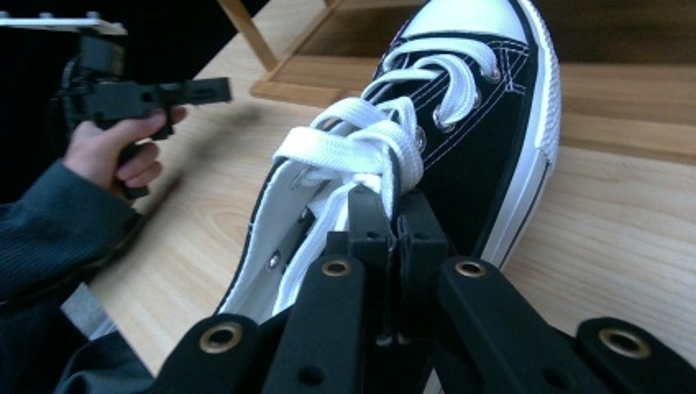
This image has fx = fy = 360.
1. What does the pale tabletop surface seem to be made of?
Light-colored wood
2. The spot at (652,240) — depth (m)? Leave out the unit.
0.185
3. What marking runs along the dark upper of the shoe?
Lines of light-colored stitching run along the dark upper.
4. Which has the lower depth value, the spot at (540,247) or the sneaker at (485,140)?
sneaker at (485,140)
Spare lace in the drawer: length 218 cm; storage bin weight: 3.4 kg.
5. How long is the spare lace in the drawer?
The spare lace in the drawer is 218 cm long.
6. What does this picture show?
A black gripper holds the white laces of a black and white sneaker on a wooden surface, while a person's hand holds another black device at the left.
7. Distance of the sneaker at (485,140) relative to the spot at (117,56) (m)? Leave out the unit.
0.346
